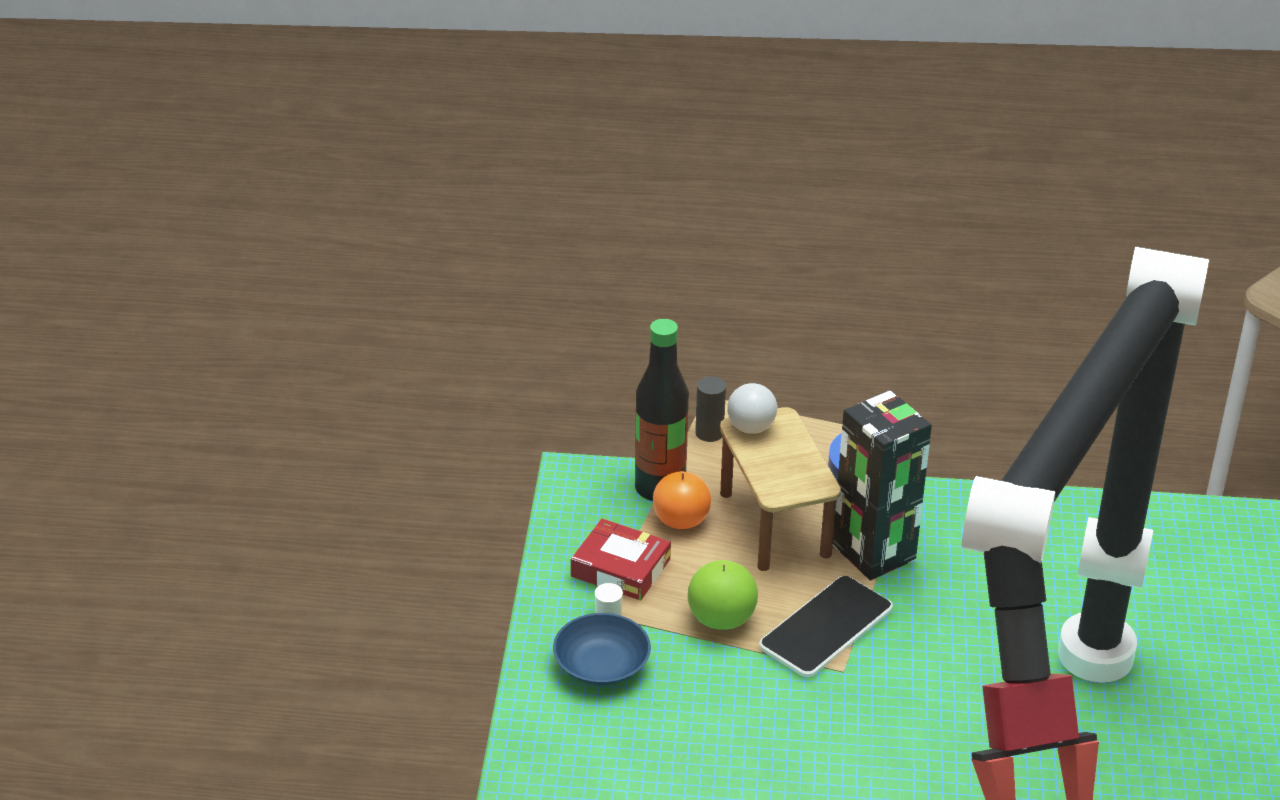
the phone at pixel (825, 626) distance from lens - 2.48 m
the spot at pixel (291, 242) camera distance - 4.69 m
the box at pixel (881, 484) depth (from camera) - 2.46 m
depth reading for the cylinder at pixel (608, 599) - 2.48 m
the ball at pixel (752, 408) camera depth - 2.55 m
